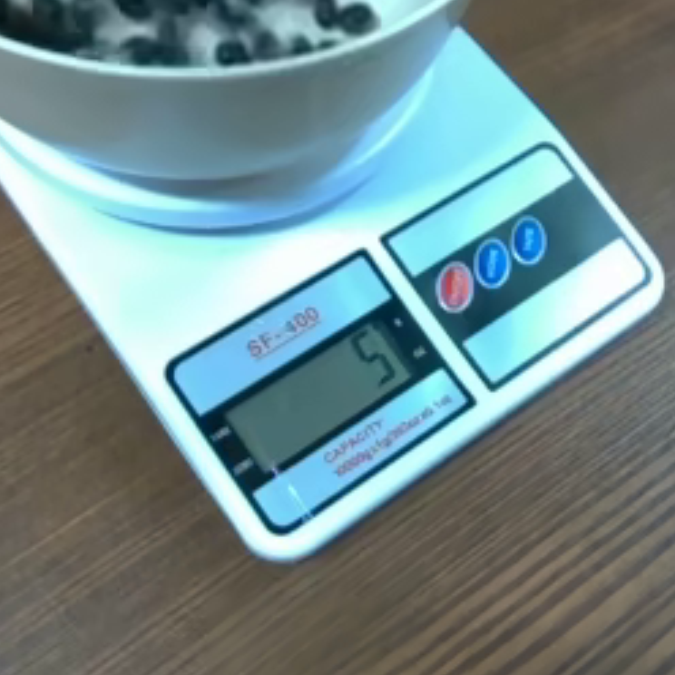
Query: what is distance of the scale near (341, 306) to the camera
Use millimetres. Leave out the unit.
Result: 249
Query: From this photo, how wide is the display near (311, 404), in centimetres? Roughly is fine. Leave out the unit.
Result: 2
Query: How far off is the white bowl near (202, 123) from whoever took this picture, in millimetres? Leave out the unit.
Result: 188
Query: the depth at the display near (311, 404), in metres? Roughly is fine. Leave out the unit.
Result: 0.24
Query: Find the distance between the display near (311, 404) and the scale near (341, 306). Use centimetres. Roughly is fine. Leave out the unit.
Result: 3
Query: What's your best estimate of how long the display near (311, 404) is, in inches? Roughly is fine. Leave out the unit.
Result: 2
